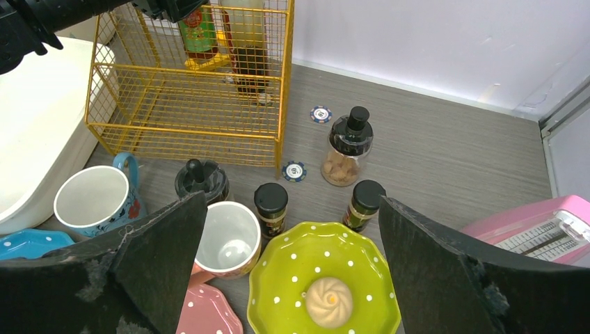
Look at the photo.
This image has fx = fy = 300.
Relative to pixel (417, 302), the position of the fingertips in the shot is higher.
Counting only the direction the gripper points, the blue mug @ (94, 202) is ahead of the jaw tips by 0.130 meters.
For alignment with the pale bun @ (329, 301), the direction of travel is right.
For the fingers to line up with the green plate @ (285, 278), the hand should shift 0.012 meters to the left.
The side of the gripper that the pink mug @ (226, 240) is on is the left.
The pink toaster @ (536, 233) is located 0.277 meters from the end effector's fingertips.
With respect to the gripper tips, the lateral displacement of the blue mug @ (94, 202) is 0.262 meters to the left.
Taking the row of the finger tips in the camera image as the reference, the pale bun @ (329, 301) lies below it.
